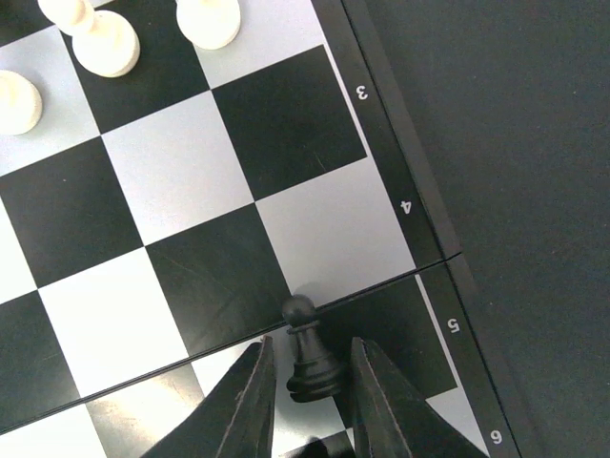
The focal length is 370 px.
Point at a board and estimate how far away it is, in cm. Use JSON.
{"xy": [193, 190], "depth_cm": 9.7}
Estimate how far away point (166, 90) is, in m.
0.097
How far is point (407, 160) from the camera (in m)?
0.096
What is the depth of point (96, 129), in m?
0.097
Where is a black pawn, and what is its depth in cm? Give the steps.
Position in the image: (318, 379)
Edge pixels: (311, 301), (317, 399)
Apparent span = √((317 - 311)² + (399 - 301)²) = 98 px
Physical span ≈ 2.3 cm
Distance = focal length · physical span / apparent span = 370 · 2.3 / 98 = 8.7 cm
